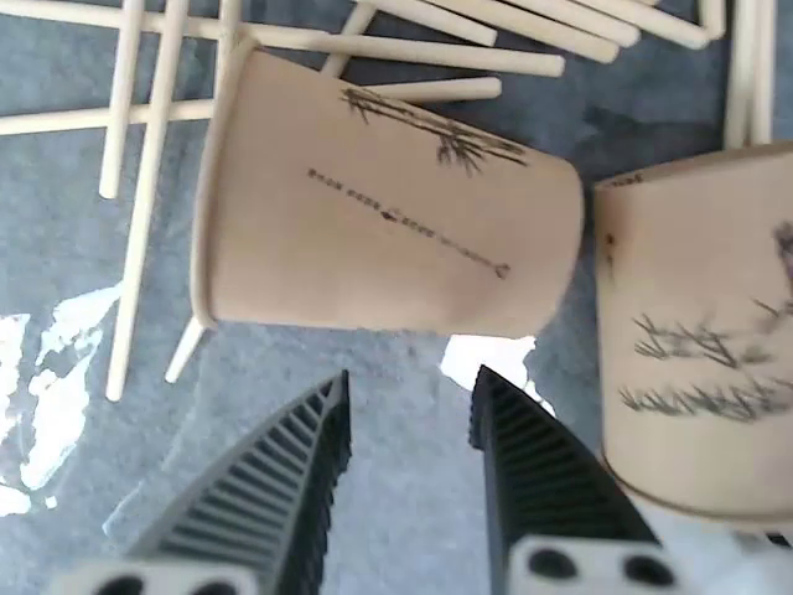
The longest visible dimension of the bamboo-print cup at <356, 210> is 9.1 cm.
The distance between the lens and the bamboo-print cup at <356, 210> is 13.1 cm.
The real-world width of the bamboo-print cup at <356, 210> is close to 6.0 cm.
